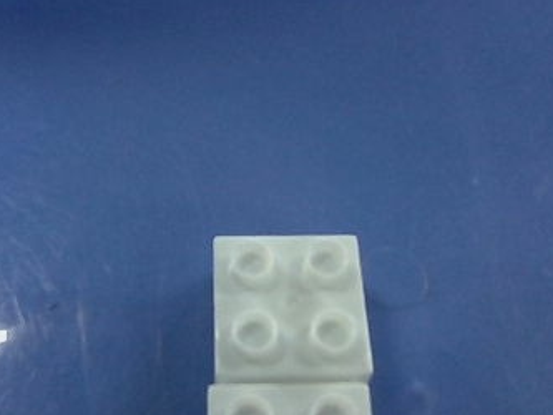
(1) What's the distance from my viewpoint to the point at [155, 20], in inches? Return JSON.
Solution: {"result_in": 9.0}
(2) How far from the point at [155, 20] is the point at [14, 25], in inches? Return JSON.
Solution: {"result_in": 1.6}
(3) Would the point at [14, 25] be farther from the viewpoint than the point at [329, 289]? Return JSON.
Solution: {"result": true}
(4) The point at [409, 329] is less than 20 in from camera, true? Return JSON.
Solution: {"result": true}
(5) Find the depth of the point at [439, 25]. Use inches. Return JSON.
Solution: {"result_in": 9.3}
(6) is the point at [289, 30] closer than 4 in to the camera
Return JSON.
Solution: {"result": false}
